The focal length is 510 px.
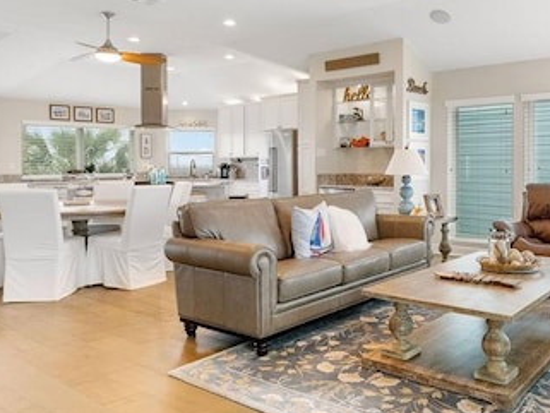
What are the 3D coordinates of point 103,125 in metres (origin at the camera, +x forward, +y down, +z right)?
(11.11, -1.63, -3.30)

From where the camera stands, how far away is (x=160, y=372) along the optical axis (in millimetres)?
3194

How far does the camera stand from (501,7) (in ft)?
16.3

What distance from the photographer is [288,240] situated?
4.09m

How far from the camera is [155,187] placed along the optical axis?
5.40m

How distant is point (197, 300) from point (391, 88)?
425 cm

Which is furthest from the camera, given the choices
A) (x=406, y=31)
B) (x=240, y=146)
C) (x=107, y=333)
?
(x=240, y=146)

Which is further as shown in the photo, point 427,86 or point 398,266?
point 427,86

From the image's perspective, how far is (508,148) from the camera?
6.16 m

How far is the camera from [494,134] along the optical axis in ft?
20.7

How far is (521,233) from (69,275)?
438 cm

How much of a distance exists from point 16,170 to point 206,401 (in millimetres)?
8590

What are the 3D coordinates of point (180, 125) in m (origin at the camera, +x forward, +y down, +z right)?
(11.54, -1.74, -1.91)

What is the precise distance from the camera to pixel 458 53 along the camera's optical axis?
6086mm

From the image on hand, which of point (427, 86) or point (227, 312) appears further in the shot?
point (427, 86)

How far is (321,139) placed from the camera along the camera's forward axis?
733 cm

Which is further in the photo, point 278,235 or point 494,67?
point 494,67

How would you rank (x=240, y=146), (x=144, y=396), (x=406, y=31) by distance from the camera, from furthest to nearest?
(x=240, y=146) > (x=406, y=31) > (x=144, y=396)

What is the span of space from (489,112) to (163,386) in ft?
17.3

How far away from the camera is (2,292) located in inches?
221

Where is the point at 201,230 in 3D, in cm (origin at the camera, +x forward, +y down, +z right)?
(368, 16, -47)

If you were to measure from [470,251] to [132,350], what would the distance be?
14.7ft

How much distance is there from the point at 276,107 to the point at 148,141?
3.07 meters
